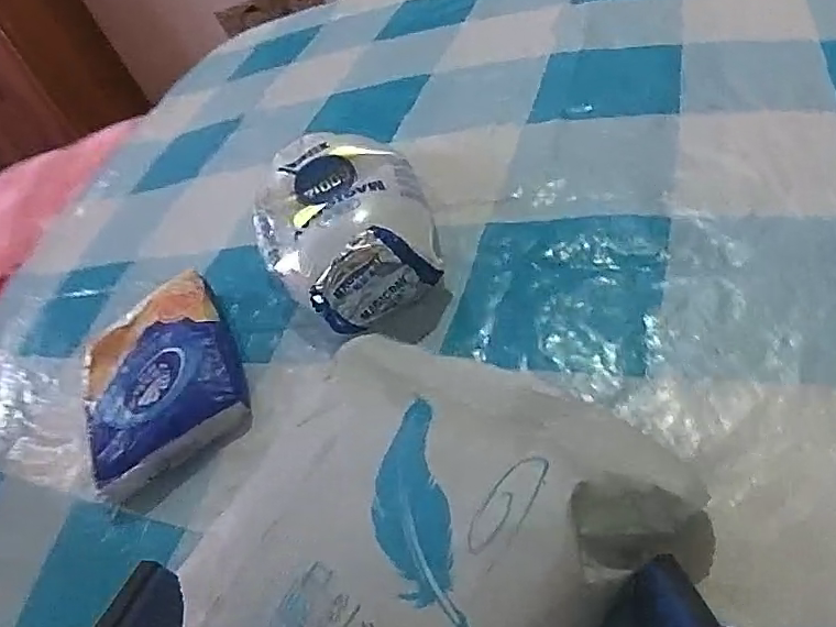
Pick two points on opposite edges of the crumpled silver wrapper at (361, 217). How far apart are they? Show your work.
Actual size ≈ 5.3 cm
Edges: (272, 270), (419, 183)
Size in pixels = √((419 − 272)² + (270 − 183)²) = 171 px
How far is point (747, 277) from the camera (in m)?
0.154
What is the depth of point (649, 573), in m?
0.106
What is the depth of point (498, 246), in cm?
19.5
